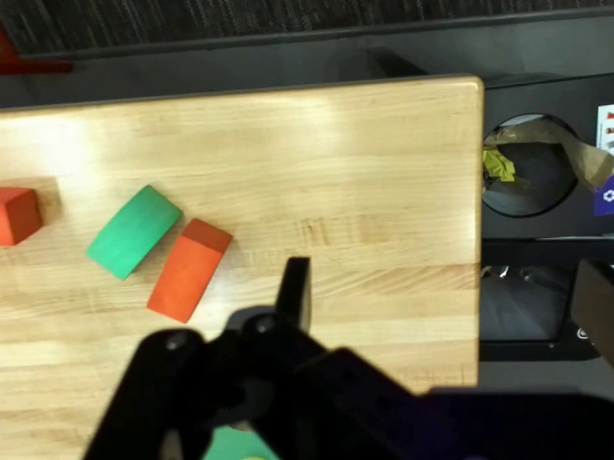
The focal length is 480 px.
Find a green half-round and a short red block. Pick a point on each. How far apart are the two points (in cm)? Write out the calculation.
Green half-round: pixel (134, 233), depth ~ 37.0 cm
Short red block: pixel (190, 268), depth ~ 37.8 cm
Difference in the image plane ~ 4.9 cm
Depth difference = 37.8 - 37.0 = 0.8 cm
Total distance = sqrt(difference in the image plane**2 + depth difference**2) = sqrt(4.9**2 + 0.8**2) = 5.0 cm
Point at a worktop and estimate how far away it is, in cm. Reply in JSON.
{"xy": [355, 156], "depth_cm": 38.3}
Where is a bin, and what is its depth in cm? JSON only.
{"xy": [526, 352], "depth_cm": 102.7}
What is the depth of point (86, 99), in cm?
137.0
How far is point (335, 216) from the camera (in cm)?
40.1
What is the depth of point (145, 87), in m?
1.35
